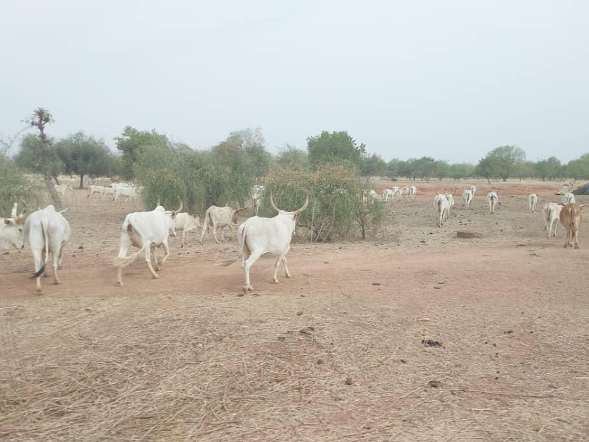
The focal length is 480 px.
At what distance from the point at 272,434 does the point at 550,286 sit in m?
6.63

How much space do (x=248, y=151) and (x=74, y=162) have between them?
2399 cm

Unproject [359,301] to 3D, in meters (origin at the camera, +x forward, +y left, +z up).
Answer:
(7.38, -0.98, -1.22)

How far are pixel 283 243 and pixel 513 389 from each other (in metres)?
4.85

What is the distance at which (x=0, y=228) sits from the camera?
9.23 metres

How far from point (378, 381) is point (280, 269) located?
5.42 m

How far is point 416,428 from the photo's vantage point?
3.77 m

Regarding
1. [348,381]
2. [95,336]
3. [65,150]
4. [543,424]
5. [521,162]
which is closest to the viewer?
[543,424]

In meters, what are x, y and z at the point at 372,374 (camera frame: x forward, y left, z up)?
(4.78, -0.77, -1.52)

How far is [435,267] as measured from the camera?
9.92m

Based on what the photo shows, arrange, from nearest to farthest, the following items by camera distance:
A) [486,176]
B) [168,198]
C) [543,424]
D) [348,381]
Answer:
1. [543,424]
2. [348,381]
3. [168,198]
4. [486,176]

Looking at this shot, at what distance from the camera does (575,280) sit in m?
8.81

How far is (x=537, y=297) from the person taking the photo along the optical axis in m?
7.70

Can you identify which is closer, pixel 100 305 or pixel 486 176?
pixel 100 305

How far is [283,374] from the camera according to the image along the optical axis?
15.5 feet

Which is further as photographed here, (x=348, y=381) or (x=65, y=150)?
(x=65, y=150)

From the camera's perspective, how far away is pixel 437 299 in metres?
7.50

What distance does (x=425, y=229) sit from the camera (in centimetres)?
1878

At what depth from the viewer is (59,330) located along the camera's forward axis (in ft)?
19.4

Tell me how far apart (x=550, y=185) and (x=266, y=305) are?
57.4m

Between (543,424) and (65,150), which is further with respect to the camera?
(65,150)

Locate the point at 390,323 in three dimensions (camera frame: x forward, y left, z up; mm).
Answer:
(6354, -1259, -1342)

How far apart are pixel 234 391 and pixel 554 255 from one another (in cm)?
991
